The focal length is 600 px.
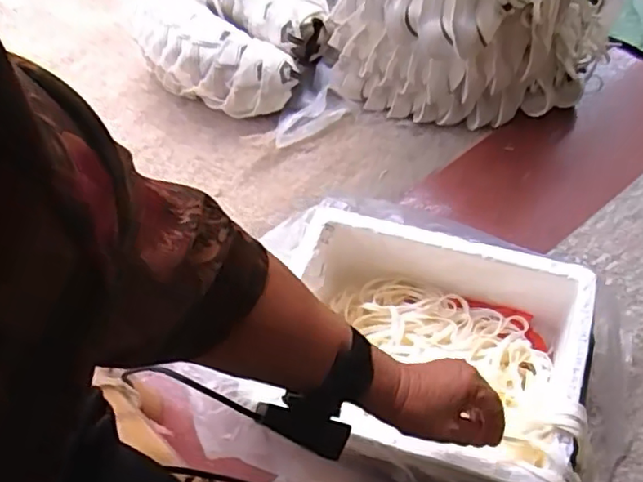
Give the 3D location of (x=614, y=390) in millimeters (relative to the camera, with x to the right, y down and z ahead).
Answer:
(375, 191, 716)

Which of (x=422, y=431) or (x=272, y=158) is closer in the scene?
(x=422, y=431)

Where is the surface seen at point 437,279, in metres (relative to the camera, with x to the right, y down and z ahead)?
(0.151, 0.050, 0.745)

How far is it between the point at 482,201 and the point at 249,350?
631 mm

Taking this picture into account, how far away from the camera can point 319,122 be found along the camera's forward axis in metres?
1.101

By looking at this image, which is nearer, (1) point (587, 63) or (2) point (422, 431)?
(2) point (422, 431)

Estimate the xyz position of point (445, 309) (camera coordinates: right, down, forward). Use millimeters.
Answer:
(160, 87, 738)

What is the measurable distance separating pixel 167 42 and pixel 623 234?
2.791ft

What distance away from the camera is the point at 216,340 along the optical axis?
1.263ft

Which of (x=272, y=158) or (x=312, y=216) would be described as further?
(x=272, y=158)

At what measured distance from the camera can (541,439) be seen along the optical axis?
555 mm

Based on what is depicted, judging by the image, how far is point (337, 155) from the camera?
41.27 inches

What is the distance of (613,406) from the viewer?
2.320 feet

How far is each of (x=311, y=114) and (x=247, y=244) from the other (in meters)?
0.743

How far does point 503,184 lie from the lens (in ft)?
3.085

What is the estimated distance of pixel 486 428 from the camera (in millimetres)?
492

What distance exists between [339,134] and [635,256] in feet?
1.761

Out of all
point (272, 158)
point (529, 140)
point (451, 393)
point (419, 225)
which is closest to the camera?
point (451, 393)

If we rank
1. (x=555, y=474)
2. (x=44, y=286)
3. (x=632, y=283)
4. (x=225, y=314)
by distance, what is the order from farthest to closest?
(x=632, y=283), (x=555, y=474), (x=225, y=314), (x=44, y=286)

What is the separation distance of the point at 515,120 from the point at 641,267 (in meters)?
0.312

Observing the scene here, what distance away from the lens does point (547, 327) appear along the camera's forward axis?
0.740 meters

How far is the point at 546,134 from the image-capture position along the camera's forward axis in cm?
93.3

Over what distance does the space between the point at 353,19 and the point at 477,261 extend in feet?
1.660
